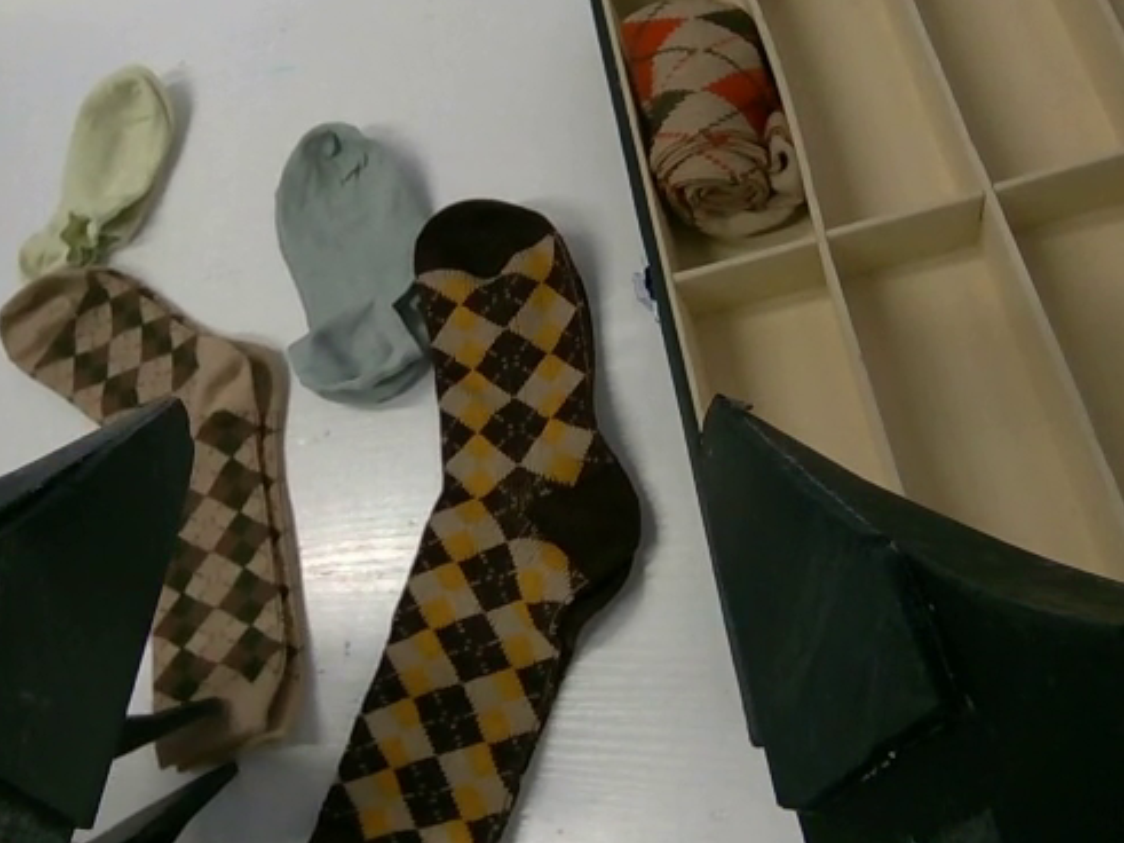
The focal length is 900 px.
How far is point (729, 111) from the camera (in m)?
0.364
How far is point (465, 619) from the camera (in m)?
0.379
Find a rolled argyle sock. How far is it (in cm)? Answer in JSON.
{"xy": [713, 111], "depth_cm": 36.2}
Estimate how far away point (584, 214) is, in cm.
43.7
